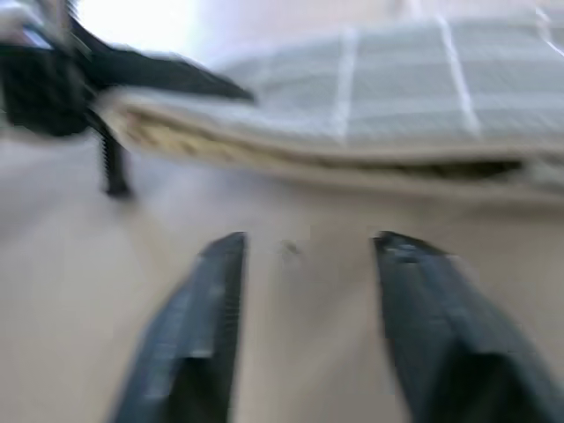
The distance from the camera to the point at (217, 265) is 0.08 metres.
From where the picture was taken, the point at (153, 56) is about 0.15 metres away.
Looking through the camera, the point at (186, 316) is about 0.06 metres away.
